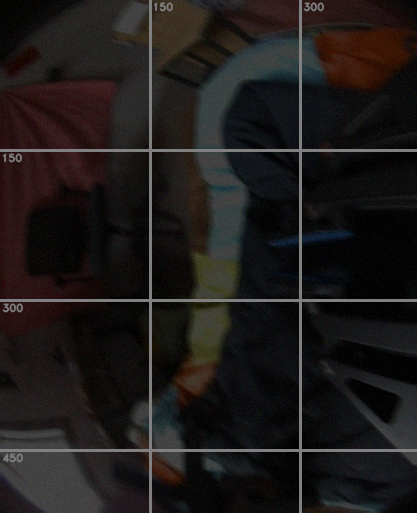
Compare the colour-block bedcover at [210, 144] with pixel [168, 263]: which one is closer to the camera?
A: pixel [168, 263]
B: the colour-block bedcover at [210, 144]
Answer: B: the colour-block bedcover at [210, 144]
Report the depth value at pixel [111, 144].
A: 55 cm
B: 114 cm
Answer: B: 114 cm
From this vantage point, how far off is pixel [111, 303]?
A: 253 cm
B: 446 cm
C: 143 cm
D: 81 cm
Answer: C: 143 cm
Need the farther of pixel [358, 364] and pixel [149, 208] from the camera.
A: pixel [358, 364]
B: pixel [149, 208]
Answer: B: pixel [149, 208]
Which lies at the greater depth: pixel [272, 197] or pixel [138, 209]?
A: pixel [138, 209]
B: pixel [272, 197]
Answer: A: pixel [138, 209]
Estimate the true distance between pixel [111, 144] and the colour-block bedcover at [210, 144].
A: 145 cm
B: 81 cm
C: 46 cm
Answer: A: 145 cm
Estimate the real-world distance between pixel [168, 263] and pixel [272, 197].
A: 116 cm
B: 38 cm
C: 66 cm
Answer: A: 116 cm
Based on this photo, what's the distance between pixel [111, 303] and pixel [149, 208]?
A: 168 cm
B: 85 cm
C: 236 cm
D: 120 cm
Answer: B: 85 cm
